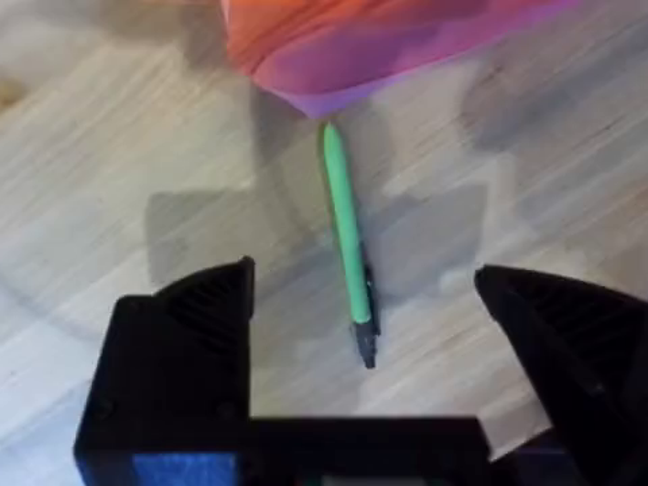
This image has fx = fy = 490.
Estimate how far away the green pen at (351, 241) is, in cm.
29.0
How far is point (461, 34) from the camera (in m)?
0.189
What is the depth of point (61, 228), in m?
0.258
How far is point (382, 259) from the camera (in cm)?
28.3
